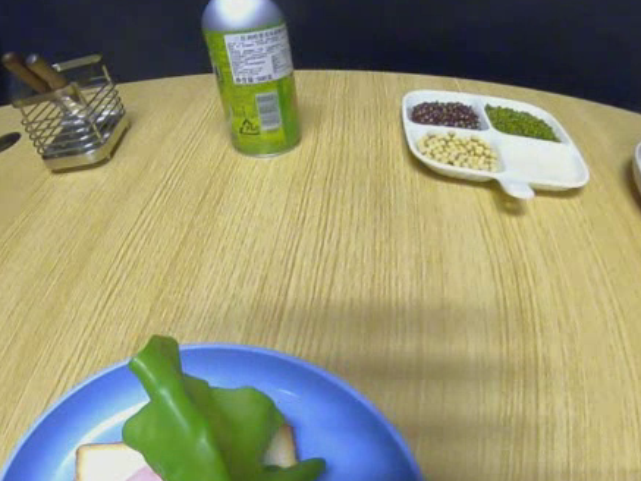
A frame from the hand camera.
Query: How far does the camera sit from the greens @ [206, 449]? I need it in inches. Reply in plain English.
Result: About 5 inches.
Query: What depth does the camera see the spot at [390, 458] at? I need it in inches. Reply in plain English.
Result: I'd say 7 inches.
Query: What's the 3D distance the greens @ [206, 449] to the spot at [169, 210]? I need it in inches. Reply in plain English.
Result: About 11 inches.
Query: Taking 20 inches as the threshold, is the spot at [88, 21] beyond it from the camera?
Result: Yes.
